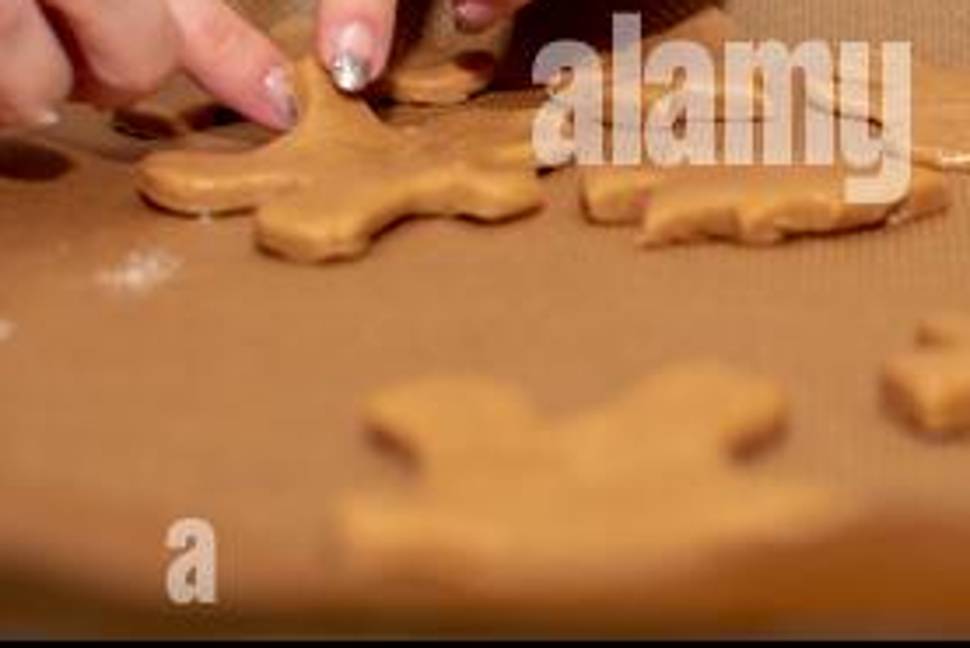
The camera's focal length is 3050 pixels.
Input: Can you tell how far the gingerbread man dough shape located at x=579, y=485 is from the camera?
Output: ~49.6 centimetres.
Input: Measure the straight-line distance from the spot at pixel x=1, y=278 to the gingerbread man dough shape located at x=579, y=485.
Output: ~14.2 centimetres.
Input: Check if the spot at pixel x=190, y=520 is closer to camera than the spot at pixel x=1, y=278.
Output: Yes.
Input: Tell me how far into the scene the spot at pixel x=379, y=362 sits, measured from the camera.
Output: ~54.7 centimetres.
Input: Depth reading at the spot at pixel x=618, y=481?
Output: ~49.7 centimetres.
